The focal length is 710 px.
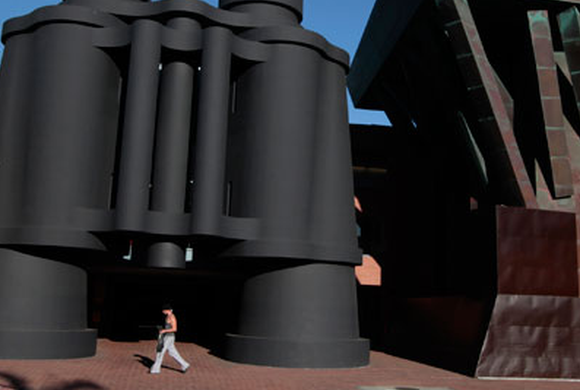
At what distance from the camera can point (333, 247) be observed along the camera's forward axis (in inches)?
965

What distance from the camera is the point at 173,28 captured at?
2436cm

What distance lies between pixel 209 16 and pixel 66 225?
8.50 metres

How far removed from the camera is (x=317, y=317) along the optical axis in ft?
78.3

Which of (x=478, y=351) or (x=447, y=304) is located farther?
(x=447, y=304)

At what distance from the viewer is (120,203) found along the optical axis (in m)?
23.3

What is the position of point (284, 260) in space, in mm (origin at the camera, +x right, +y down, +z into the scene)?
(-184, 2187, 24093)

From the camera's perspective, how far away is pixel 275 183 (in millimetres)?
24031

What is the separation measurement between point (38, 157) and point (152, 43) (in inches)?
204

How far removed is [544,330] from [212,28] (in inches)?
574

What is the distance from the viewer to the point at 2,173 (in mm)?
23719

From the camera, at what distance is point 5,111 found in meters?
24.3

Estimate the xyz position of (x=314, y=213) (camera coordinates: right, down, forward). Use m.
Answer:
(0.87, 0.64, 24.68)

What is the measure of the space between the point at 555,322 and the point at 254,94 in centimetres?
1240

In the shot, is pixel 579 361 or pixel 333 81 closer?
pixel 579 361

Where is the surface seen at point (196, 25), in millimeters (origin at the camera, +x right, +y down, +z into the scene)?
(-3208, -5836, 24507)

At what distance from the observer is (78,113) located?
2364 cm

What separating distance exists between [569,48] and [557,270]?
29.4 ft

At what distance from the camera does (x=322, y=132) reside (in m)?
25.4

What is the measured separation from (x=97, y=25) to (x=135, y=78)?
7.87 ft

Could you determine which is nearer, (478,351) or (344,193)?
(478,351)
